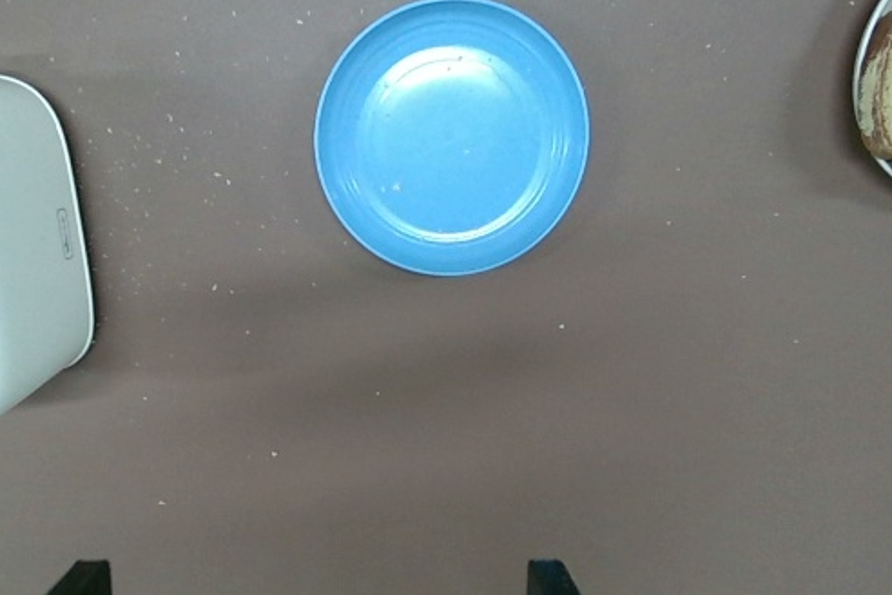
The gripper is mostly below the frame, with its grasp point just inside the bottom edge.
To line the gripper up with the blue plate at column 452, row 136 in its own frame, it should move 7.4 cm right and 15.8 cm up.
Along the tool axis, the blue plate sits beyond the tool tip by 37.6 cm.
